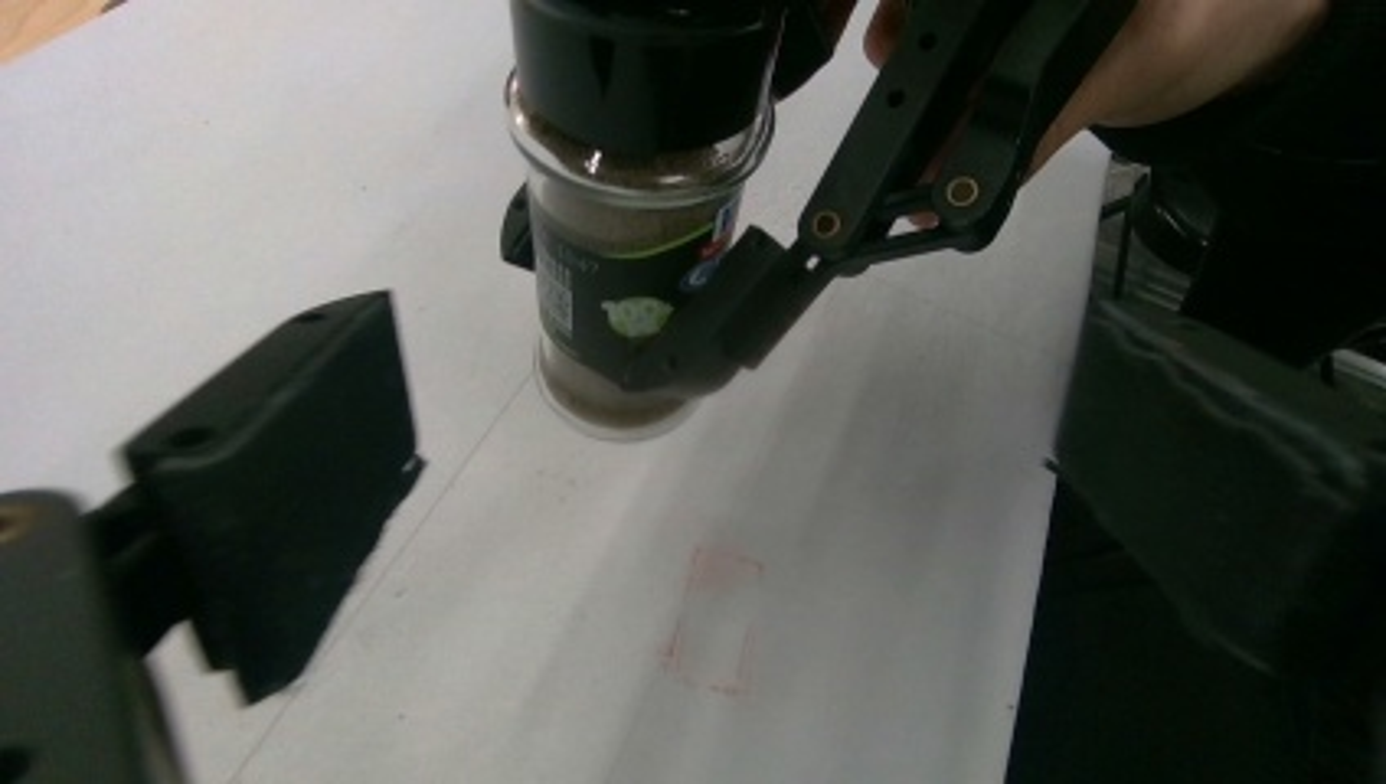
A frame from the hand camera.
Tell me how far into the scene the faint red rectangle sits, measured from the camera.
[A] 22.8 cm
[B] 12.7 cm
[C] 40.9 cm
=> [A] 22.8 cm
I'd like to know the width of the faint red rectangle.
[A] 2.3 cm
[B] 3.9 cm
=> [A] 2.3 cm
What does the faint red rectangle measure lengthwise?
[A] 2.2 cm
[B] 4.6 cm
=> [B] 4.6 cm
